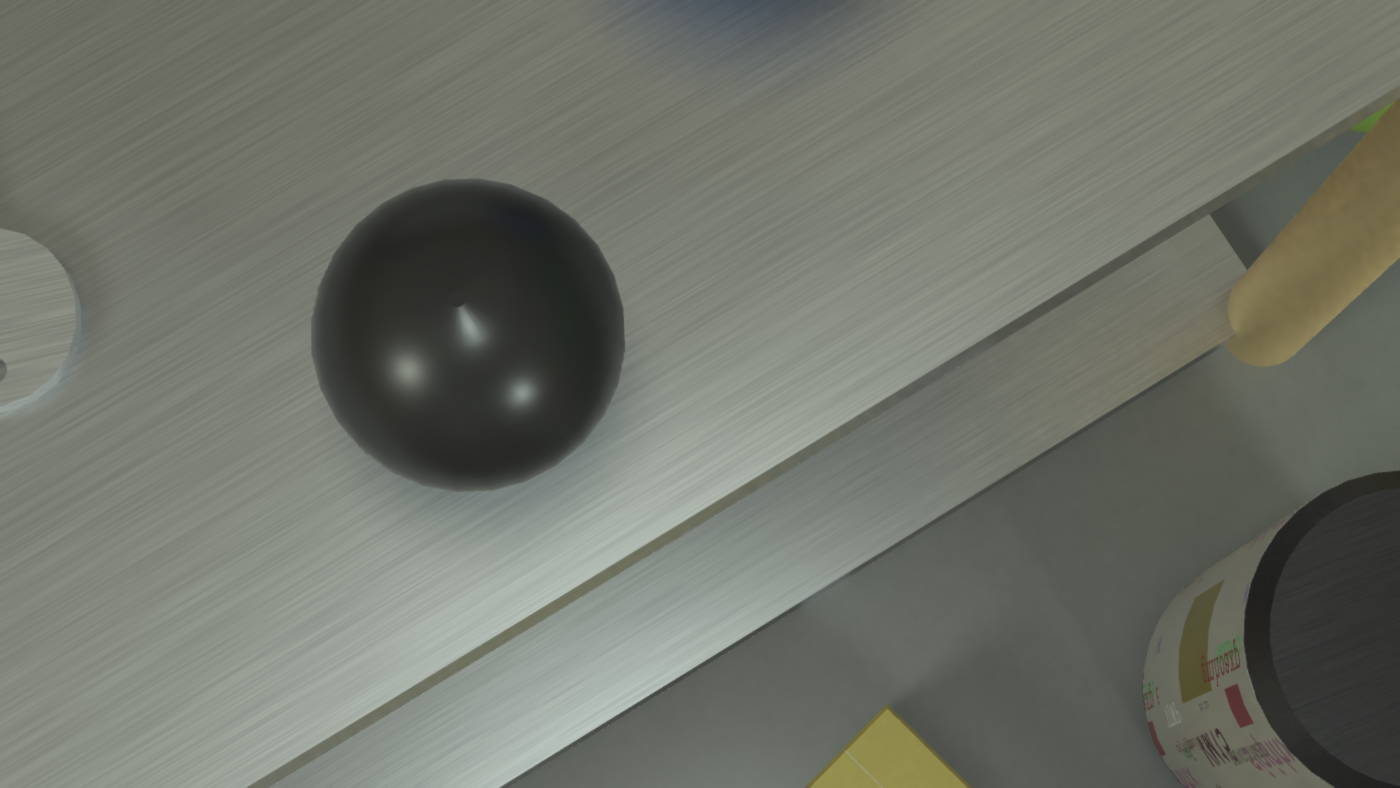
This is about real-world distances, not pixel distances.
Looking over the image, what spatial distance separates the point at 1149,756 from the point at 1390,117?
0.633 ft

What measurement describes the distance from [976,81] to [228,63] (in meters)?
0.111

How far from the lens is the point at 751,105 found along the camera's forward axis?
1.301 feet

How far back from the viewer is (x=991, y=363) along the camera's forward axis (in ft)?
2.084

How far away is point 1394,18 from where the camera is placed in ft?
1.313

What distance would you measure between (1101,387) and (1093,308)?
0.019 meters

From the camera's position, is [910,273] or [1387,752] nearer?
[910,273]

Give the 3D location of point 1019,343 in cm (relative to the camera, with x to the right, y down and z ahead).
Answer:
(7.6, -1.2, 63.6)

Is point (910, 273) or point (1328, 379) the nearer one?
point (910, 273)

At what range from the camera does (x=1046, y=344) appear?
63.6 cm

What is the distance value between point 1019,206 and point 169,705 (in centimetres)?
14.2

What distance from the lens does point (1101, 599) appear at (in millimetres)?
638

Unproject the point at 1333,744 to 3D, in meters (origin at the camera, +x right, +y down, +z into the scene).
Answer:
(0.120, 0.067, 0.510)

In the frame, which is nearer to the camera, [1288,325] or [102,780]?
[102,780]

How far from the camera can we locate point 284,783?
61.4cm

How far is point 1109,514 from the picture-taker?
0.642 metres

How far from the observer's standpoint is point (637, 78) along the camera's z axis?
0.397 meters
